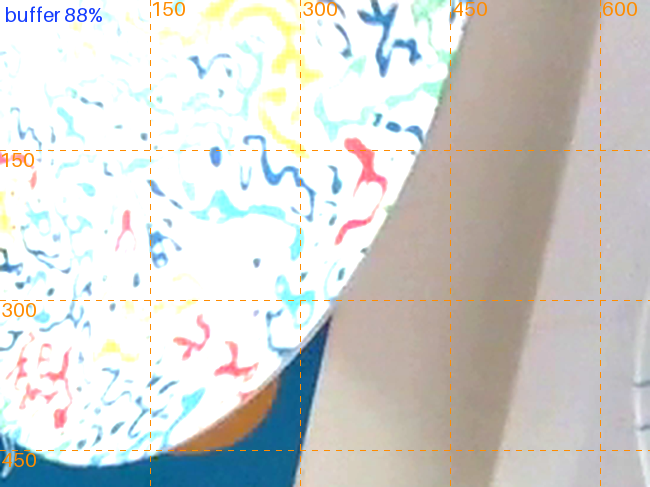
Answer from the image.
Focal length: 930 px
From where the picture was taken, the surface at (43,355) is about 0.255 m away.
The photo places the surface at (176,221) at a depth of 0.224 m.
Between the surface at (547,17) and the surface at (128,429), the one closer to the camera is the surface at (128,429).
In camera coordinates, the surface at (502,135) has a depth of 0.766 m.
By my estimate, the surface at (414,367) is 0.752 m from the camera.
